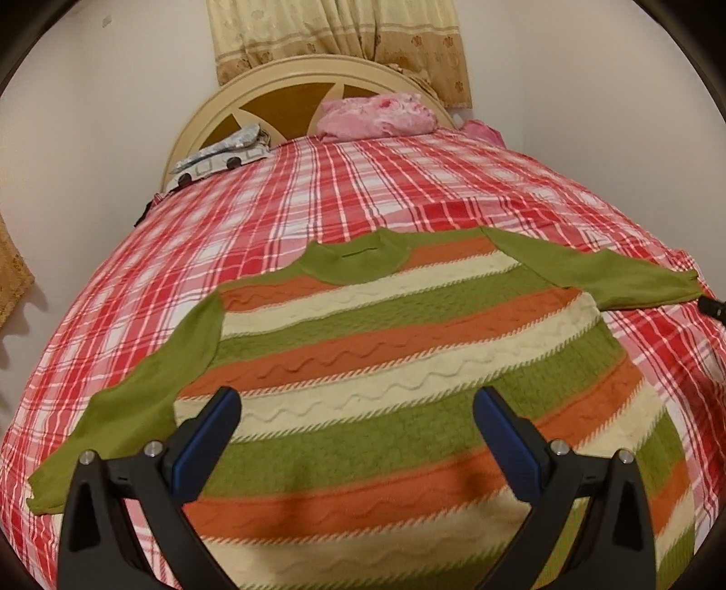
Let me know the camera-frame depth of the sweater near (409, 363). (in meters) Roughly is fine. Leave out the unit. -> 0.21
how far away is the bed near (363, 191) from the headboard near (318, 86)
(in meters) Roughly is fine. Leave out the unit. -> 1.20
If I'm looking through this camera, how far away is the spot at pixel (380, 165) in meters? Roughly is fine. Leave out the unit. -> 0.66
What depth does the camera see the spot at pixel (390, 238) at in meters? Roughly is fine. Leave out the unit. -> 0.36
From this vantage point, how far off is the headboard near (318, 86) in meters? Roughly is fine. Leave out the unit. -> 1.16
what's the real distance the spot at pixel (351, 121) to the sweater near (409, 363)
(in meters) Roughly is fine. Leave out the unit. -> 1.22
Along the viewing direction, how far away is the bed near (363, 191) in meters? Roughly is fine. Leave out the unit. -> 0.54
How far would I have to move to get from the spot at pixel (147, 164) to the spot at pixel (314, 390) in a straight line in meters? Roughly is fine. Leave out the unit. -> 1.99
